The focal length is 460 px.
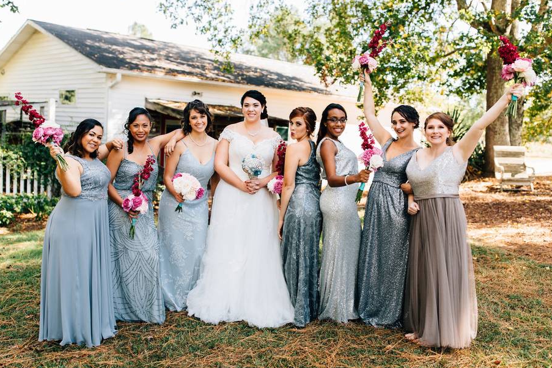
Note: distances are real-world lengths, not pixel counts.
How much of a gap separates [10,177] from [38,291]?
5.98 m

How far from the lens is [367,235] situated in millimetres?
4865

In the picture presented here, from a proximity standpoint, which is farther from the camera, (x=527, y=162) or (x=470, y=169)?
(x=527, y=162)

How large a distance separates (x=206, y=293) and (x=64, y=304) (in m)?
1.47

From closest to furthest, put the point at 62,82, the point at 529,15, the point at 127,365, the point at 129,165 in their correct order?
the point at 127,365 < the point at 129,165 < the point at 529,15 < the point at 62,82

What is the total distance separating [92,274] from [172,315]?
1.16m

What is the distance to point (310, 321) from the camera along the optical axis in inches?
195

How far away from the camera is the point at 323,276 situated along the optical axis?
4943 millimetres

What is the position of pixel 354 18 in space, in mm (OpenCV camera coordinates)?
(2247, -4764, 13183)

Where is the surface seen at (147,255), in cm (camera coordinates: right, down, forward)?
(-135, 76, 486)

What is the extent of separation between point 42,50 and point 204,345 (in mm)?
15787

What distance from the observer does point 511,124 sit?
55.3 feet

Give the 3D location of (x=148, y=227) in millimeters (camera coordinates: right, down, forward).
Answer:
(-1368, 468, 4940)

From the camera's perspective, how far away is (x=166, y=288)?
5272 mm

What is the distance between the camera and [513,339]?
4.56 meters

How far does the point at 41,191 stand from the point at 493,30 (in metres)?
13.0

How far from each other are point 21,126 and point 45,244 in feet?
41.1

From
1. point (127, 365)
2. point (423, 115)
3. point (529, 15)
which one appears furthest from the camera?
point (423, 115)

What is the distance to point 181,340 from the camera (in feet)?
14.7

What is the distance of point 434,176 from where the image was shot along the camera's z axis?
4.35 meters

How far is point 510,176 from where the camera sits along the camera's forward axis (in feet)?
49.0

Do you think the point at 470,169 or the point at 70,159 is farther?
the point at 470,169

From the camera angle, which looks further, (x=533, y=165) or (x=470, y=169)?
(x=533, y=165)
